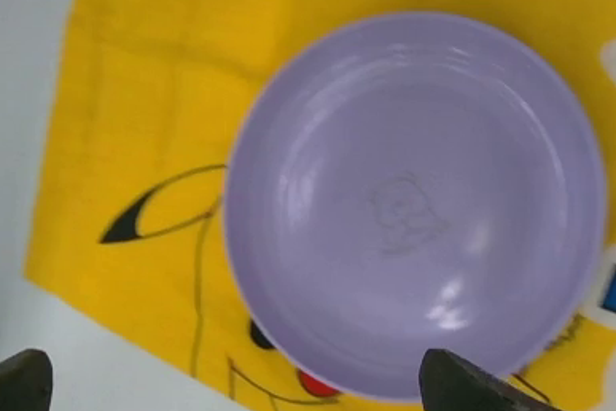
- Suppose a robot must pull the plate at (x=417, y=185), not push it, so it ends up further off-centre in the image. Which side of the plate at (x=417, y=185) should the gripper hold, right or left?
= right
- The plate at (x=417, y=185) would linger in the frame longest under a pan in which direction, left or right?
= right
